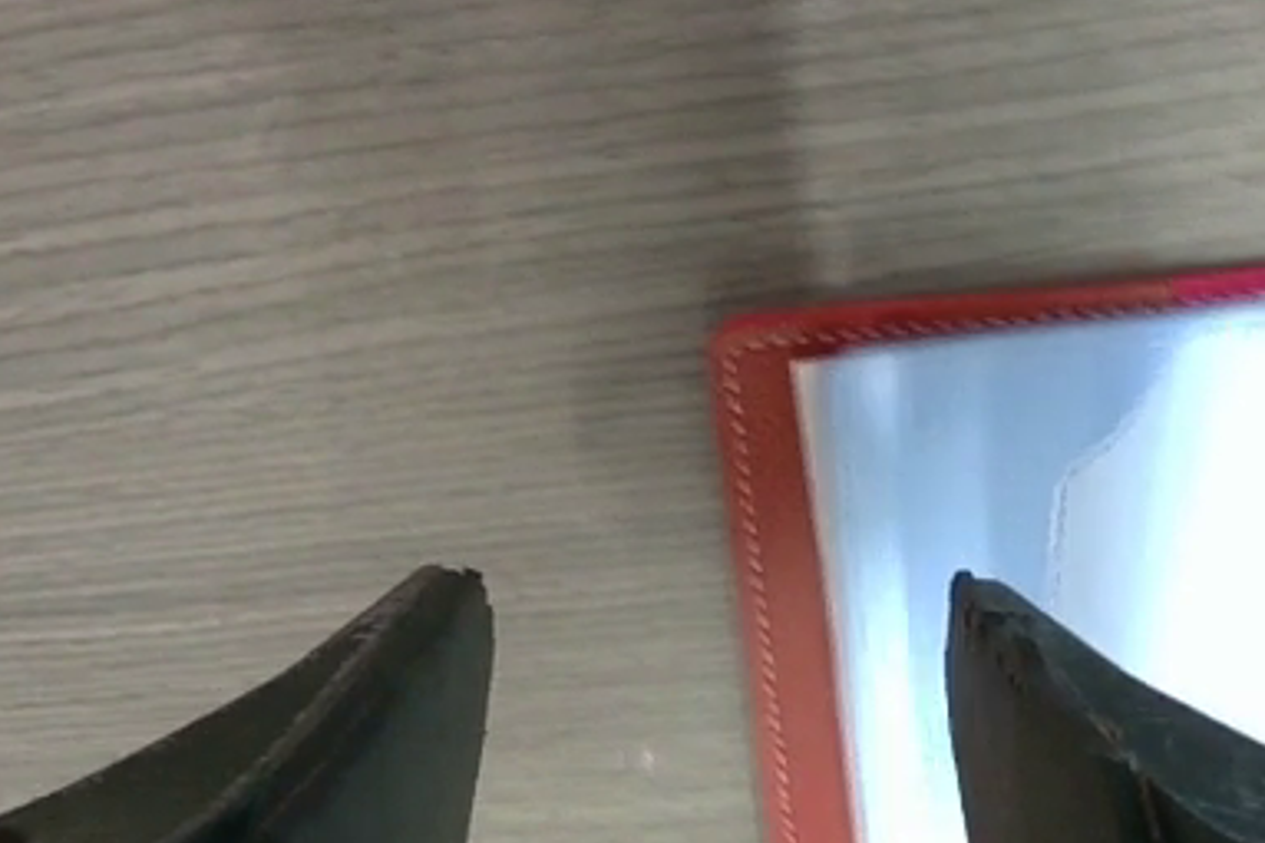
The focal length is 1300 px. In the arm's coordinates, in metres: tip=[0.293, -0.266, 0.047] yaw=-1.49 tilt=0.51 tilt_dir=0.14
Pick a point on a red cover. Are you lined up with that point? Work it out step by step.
Red cover: pixel (761, 345)
Spot straight below the gripper: (733, 514)
Error right in the image ≈ 0.003 m
Error up in the image ≈ 0.025 m
Image right, in the arm's axes = (cos(yaw), sin(yaw)) = (cos(-1.49), sin(-1.49)) = (0.081, -0.997)
Image up, in the arm's axes = (-sin(yaw), cos(yaw)) = (0.997, 0.081)
Move = error right * image right + error up * image up = 0.003 * (0.081, -0.997) + 0.025 * (0.997, 0.081) = (0.025, -0.001) m
New position = tip + move = (0.293, -0.266) + (0.025, -0.001) = (0.318, -0.267) m
Length of the move = sqrt(0.025^2 + (-0.001)^2) = 0.025 m
Lined up (within 0.02 m)? 0.025 >= 0.02, so no
